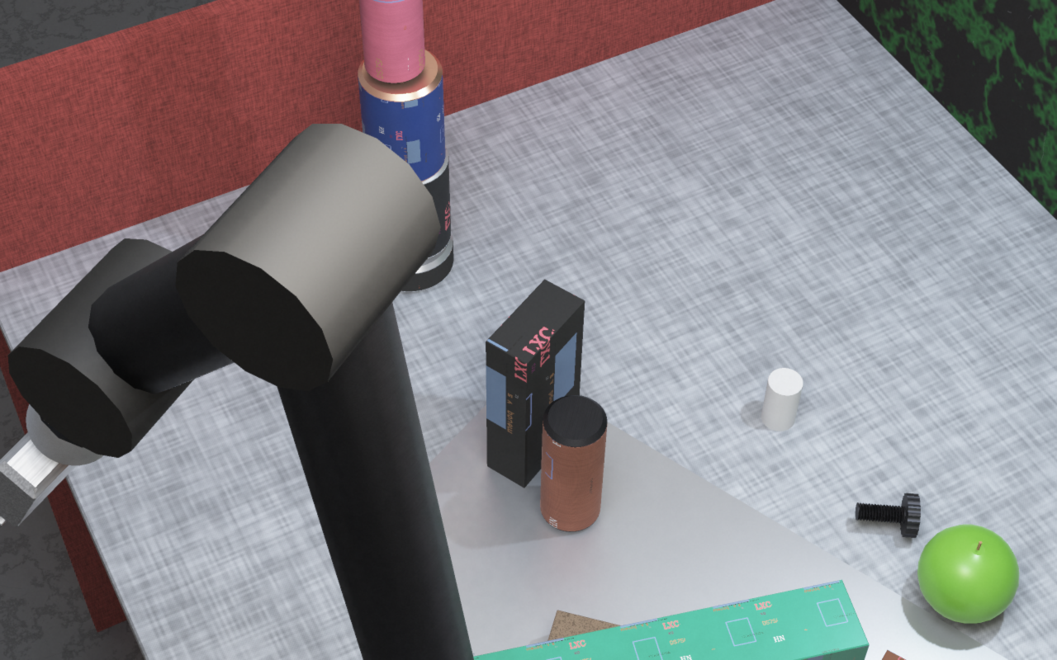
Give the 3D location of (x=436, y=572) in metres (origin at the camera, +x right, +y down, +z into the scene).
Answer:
(-0.046, 0.120, 0.839)

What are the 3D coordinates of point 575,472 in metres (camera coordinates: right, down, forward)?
(0.039, 0.118, 1.403)

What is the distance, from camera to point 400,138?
4.899ft

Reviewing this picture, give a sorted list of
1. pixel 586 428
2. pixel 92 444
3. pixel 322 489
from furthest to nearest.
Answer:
pixel 586 428, pixel 92 444, pixel 322 489

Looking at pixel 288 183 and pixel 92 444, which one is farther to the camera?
pixel 92 444

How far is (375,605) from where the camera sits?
0.837 meters

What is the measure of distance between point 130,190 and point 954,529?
2.778 ft

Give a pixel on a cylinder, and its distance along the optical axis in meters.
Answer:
(781, 399), 1.514 meters

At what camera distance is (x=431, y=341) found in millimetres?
1614

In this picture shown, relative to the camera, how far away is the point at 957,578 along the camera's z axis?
1375 millimetres

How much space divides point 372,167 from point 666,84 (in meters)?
1.199

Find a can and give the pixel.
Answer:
(407, 116)

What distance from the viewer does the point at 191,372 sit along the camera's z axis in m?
0.786

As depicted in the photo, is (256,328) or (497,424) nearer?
(256,328)

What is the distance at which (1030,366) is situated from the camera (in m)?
1.603

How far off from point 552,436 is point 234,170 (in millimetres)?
527

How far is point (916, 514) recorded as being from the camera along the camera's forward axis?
57.13 inches

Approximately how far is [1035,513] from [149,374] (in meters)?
0.947

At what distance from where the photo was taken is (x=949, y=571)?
1379mm
